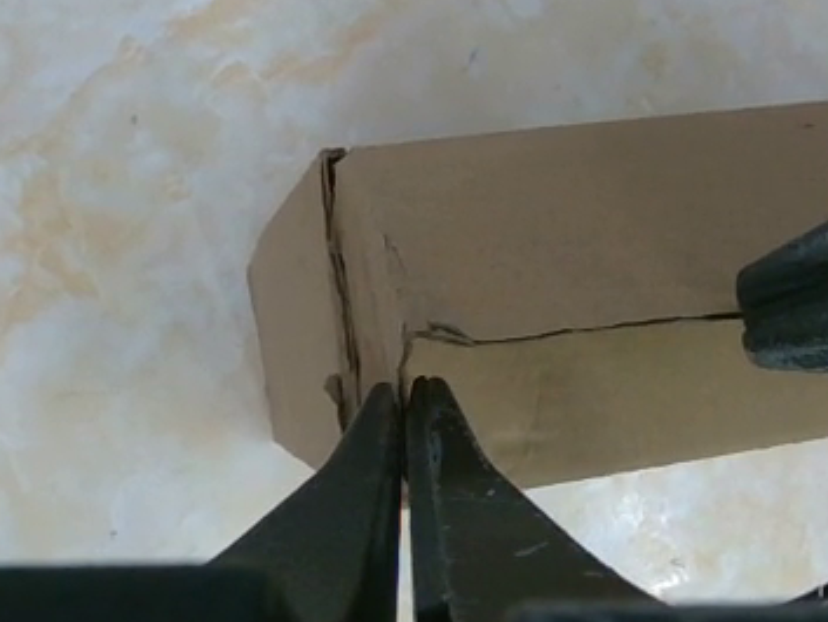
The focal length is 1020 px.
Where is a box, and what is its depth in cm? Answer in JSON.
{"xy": [507, 261], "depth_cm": 15.5}
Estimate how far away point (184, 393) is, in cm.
33.7
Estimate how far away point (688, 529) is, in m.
0.372
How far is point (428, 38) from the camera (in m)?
0.366
